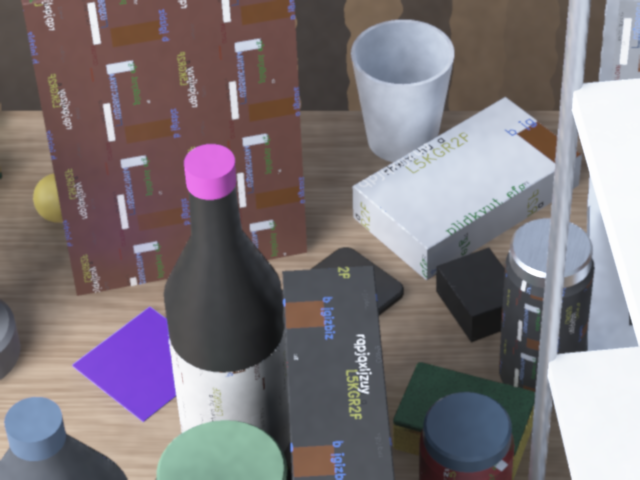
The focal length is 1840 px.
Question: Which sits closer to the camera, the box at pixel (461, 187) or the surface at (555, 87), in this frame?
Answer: box at pixel (461, 187)

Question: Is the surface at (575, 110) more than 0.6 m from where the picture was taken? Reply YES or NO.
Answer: YES

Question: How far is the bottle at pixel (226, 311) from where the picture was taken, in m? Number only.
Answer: 1.15

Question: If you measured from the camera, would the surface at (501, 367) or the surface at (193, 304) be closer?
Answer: surface at (193, 304)

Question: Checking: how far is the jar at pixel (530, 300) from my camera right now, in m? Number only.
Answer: 1.26

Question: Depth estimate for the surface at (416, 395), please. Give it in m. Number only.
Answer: 1.31

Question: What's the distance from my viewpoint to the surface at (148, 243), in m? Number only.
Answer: 1.41

